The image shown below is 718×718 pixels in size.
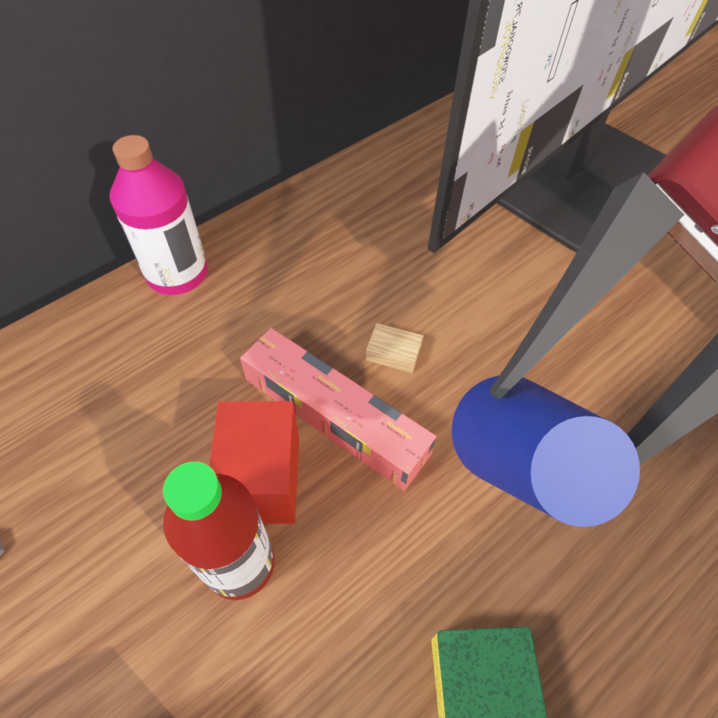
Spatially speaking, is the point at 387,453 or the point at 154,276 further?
the point at 154,276

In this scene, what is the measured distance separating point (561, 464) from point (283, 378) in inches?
12.68

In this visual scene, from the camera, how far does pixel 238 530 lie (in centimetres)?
36.0

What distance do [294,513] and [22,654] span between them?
0.225 meters

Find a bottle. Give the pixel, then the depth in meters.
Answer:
(156,219), 0.535 meters

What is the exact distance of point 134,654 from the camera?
44.1 centimetres

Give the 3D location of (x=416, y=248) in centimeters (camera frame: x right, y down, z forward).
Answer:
(6.6, -12.5, 66.6)

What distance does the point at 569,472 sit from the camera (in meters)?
0.241

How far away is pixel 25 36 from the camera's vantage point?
493mm

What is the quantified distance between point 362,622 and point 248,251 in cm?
40.4

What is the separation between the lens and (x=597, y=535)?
49.6 centimetres

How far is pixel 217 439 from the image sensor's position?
45.7 cm

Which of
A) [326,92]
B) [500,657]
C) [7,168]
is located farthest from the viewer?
[326,92]

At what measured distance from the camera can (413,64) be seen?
2.716ft

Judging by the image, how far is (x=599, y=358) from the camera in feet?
1.939

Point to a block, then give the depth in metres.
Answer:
(394, 347), 0.569 metres

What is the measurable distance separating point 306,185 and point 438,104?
0.242 meters

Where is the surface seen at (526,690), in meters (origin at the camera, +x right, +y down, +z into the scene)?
(0.114, 0.226, 0.400)
